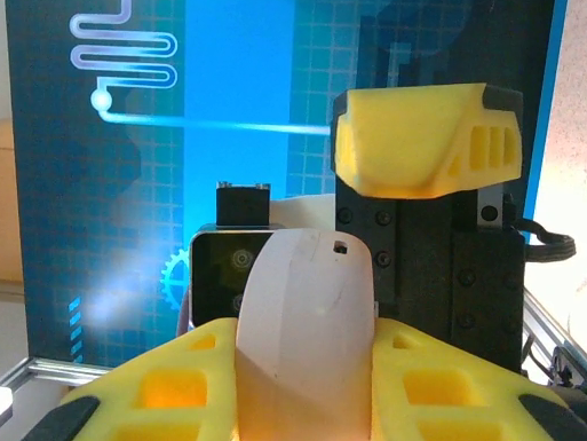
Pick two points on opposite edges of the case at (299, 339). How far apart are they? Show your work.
True size ~ 2.4 cm
Edge pixels: (236, 339), (373, 339)
Size in pixels = 373 - 236 = 137 px
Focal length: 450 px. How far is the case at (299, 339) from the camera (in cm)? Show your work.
Depth = focal length * true size / size in pixels = 450 * 2.4 / 137 = 7.9 cm
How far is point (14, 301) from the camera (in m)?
2.147
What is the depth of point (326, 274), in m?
0.082
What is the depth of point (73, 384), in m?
0.896
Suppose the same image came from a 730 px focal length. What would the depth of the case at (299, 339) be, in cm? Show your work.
Depth = focal length * true size / size in pixels = 730 * 2.4 / 137 = 12.8 cm
